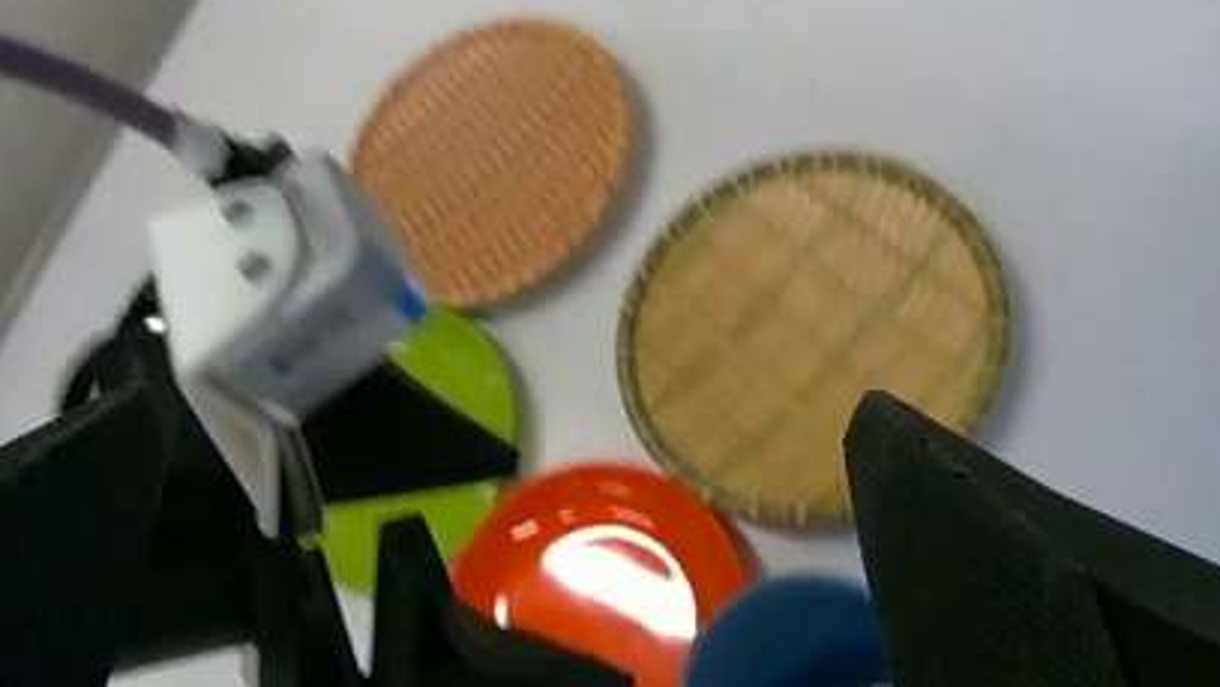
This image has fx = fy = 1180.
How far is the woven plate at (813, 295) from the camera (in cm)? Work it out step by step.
Physical span ~ 17.6 cm
Edges: (645, 445), (975, 222)
Apparent span = sqrt((975 - 645)**2 + (445 - 222)**2) = 398 px
Distance from the camera = focal length * physical span / apparent span = 1180 * 17.6 / 398 = 52.2 cm
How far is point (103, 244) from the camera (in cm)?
79.1
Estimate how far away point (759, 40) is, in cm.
62.5
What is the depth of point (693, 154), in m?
0.614
